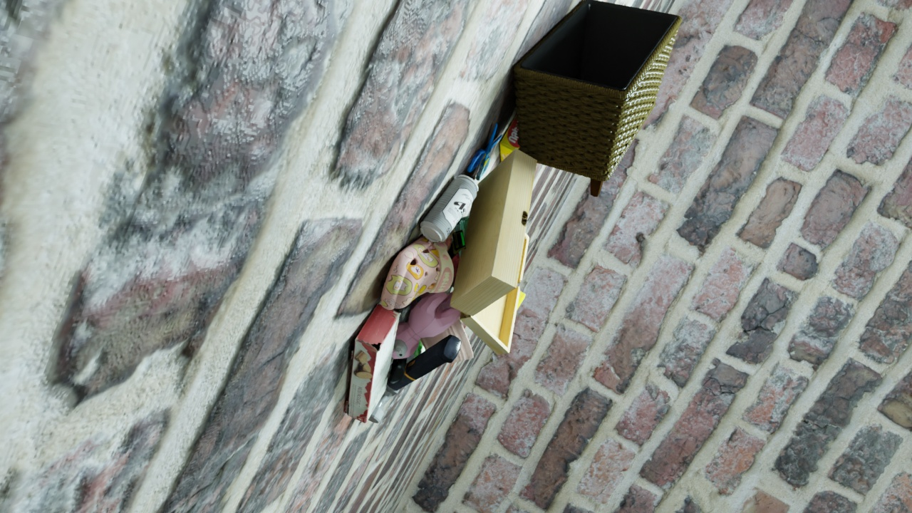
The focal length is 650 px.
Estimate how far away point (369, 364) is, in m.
1.022
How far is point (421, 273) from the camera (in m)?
0.932
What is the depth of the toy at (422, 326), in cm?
111.4
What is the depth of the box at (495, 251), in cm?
107.2
